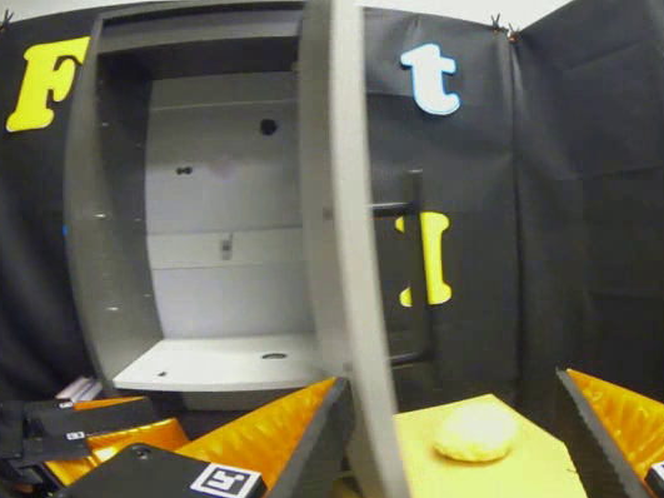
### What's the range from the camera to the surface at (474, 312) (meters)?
Roughly 1.104 m.

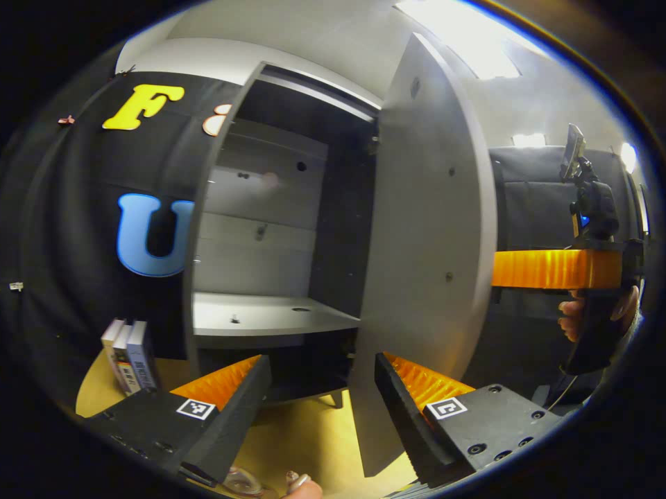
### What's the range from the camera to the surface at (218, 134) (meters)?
Roughly 0.291 m.

